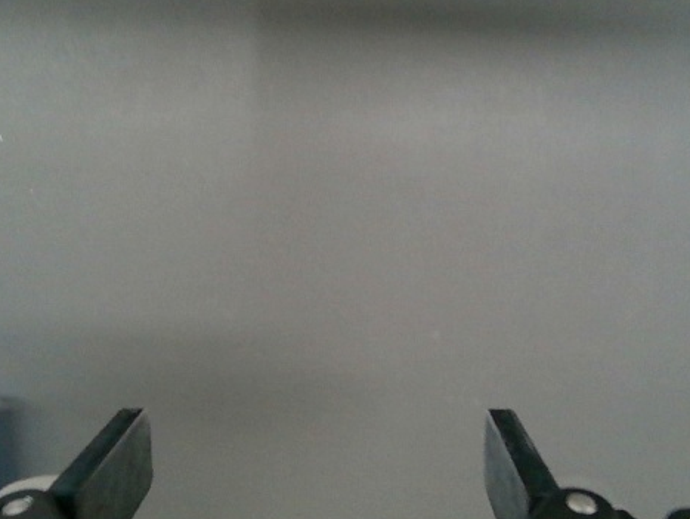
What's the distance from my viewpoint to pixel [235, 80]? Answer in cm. 58.0cm
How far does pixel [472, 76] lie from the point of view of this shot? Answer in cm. 57.7cm
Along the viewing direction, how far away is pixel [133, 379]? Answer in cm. 63.0cm
